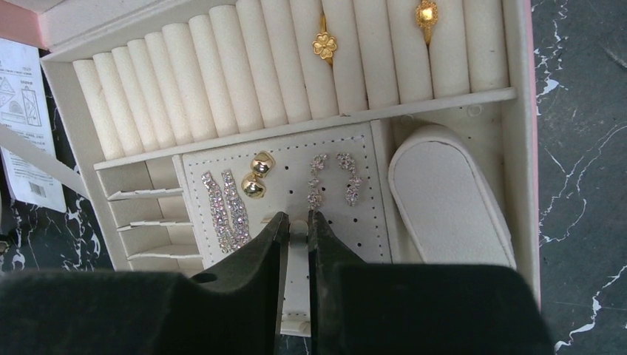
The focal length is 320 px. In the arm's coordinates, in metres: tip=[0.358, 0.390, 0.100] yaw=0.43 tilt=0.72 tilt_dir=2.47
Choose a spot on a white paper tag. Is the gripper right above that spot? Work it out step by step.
White paper tag: pixel (35, 188)
Where the gripper would land: (301, 215)
Error right in the picture ≈ -0.333 m
Error up in the picture ≈ -0.038 m, after correcting for the viewing angle (in raw pixels, the point is above the landing spot)
Picture right, in the arm's axes = (cos(yaw), sin(yaw)) = (cos(0.43), sin(0.43)) = (0.909, 0.417)
Picture up, in the arm's axes = (-sin(yaw), cos(yaw)) = (-0.417, 0.909)
Move = error right * picture right + error up * picture up = -0.333 * (0.909, 0.417) + (-0.038) * (-0.417, 0.909) = (-0.287, -0.173) m
Target = tip + move = (0.358, 0.390) + (-0.287, -0.173) = (0.071, 0.217) m
Distance to move = sqrt((-0.287)^2 + (-0.173)^2) = 0.335 m
Lined up (within 0.02 m)? 0.335 >= 0.02, so no
